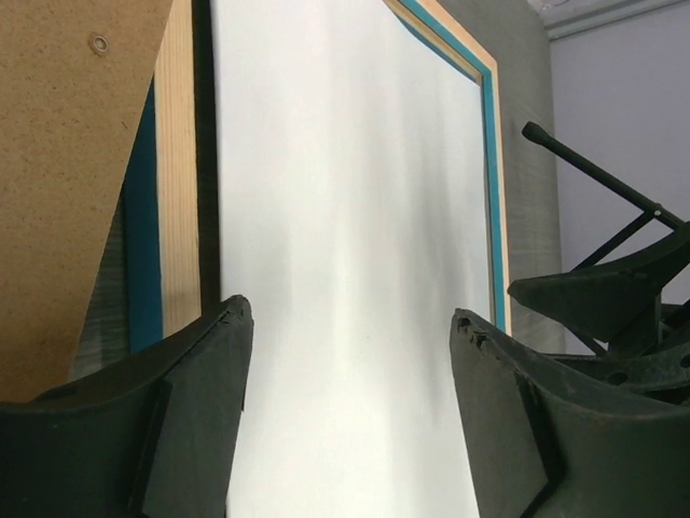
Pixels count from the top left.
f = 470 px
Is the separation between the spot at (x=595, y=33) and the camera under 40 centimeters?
no
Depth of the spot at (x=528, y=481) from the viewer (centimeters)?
8.1 centimeters
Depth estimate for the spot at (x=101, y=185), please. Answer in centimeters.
11.4 centimeters
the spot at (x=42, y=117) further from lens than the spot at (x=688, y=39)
no
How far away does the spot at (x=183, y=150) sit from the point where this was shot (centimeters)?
15.6 centimeters
